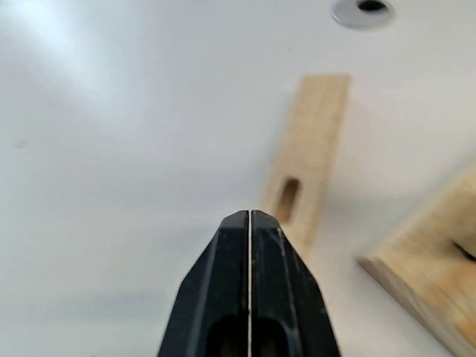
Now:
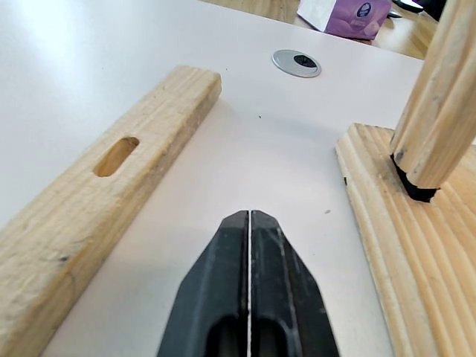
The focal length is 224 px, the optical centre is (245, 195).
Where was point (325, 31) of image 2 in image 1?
out of view
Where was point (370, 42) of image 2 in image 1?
out of view
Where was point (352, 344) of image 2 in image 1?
out of view
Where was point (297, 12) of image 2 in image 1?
out of view
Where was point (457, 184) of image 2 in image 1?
out of view
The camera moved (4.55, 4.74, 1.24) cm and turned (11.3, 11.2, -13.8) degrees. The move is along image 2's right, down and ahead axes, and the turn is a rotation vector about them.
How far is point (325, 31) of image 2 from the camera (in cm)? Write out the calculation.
Same point in image 1: out of view, so can't triangulate
Estimated depth ≈ 38.9 cm
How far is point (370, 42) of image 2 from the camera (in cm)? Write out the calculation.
Same point in image 1: out of view, so can't triangulate
Estimated depth ≈ 42.7 cm
